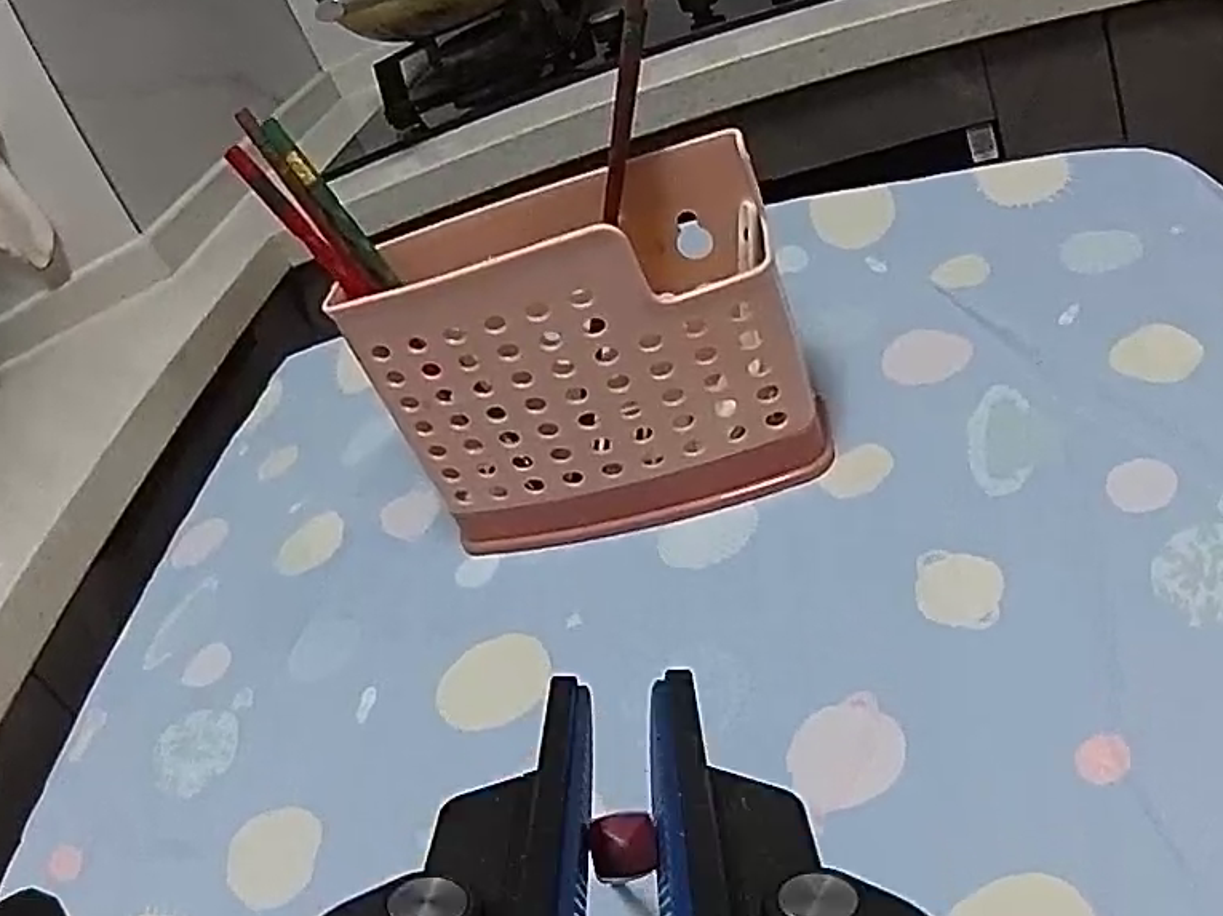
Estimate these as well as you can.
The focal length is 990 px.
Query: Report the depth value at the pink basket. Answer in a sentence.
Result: Measured from the camera, the pink basket is 41 centimetres away.
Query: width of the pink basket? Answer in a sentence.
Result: The real-world width of the pink basket is close to 18 centimetres.
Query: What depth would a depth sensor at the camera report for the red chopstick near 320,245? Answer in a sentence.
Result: The depth of the red chopstick near 320,245 is 42 centimetres.
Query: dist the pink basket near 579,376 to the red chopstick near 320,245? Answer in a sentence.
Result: The straight-line distance between the pink basket near 579,376 and the red chopstick near 320,245 is 13 centimetres.
